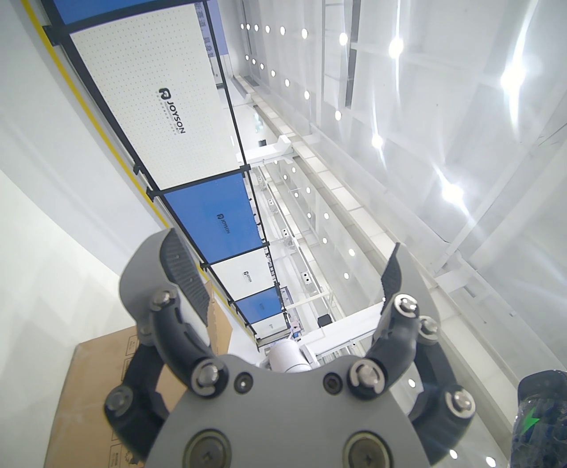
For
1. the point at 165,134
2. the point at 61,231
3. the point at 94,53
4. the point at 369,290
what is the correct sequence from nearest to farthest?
the point at 61,231 → the point at 94,53 → the point at 165,134 → the point at 369,290

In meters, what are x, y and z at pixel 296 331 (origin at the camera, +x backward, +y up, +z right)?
(-6.879, -3.197, 0.243)

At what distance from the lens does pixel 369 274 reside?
7758mm

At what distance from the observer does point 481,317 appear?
5385 millimetres

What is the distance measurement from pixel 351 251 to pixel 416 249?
228.4cm

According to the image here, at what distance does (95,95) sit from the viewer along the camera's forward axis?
5.394 ft

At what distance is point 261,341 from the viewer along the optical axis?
241.28 inches

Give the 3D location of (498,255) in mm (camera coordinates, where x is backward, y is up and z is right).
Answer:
(-4677, -519, 4897)

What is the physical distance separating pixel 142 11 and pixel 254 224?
7.920ft

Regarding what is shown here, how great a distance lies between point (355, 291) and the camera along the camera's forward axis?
8.301 m

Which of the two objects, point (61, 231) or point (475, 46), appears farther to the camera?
point (475, 46)

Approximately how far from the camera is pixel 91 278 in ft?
1.393

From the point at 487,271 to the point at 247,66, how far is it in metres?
15.735

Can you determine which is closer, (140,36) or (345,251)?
(140,36)

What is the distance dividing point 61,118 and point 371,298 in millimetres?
8621

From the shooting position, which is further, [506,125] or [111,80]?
[506,125]

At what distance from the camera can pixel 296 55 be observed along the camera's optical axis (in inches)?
361.10

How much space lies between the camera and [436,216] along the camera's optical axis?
5910mm

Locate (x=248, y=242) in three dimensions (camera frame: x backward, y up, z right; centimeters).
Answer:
(-340.6, -13.9, -65.3)

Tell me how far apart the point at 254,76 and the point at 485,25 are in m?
12.658

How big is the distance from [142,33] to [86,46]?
1.408ft

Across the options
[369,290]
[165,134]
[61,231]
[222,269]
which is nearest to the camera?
[61,231]

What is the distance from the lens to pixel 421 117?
5476mm
